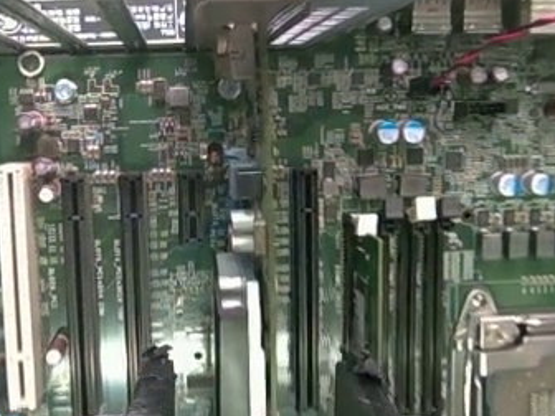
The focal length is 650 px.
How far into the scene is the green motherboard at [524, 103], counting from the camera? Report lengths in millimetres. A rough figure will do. 248
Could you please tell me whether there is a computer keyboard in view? No, there isn't one.
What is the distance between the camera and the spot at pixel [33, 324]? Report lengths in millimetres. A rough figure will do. 226
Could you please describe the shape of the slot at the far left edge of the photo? It is a long, narrow, straight rectangle.
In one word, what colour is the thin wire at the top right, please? Red
